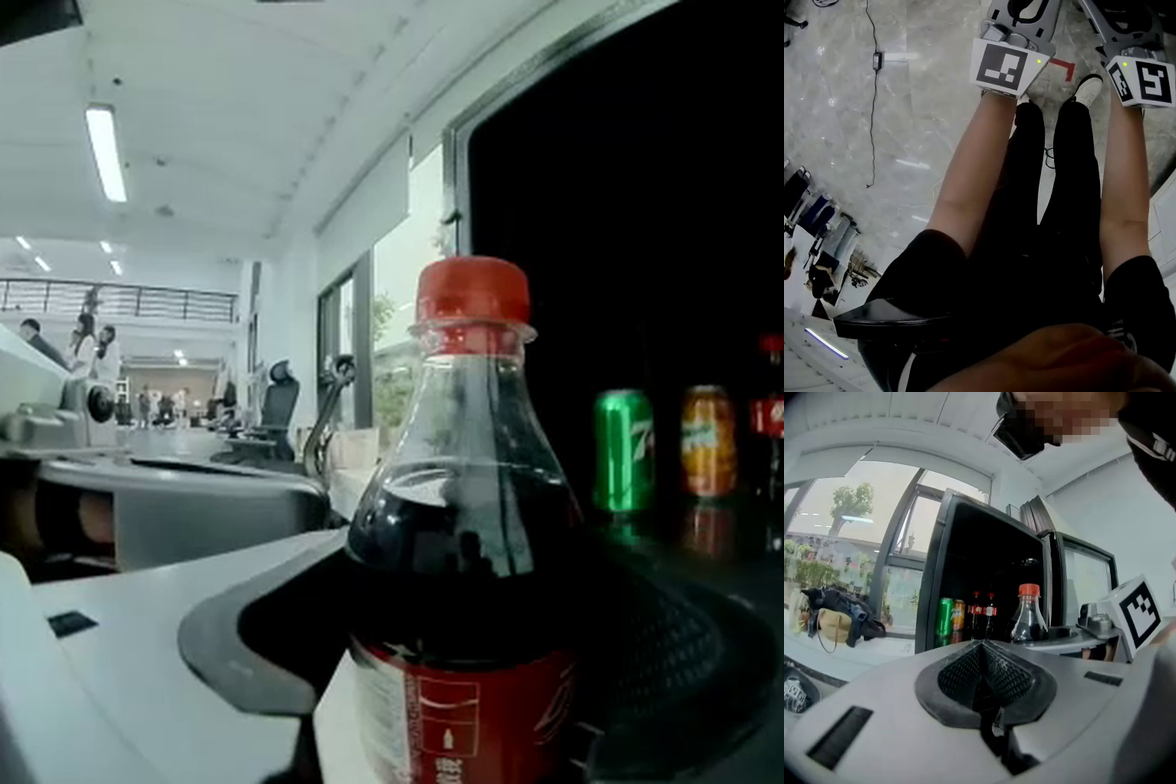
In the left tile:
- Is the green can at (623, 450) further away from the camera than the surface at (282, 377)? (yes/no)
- No
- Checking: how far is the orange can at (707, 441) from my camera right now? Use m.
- 0.224m
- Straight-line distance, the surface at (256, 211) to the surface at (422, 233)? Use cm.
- 249.0cm
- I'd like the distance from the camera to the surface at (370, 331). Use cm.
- 242.0cm
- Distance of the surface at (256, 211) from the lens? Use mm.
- 3343mm
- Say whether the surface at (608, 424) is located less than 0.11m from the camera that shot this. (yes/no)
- No
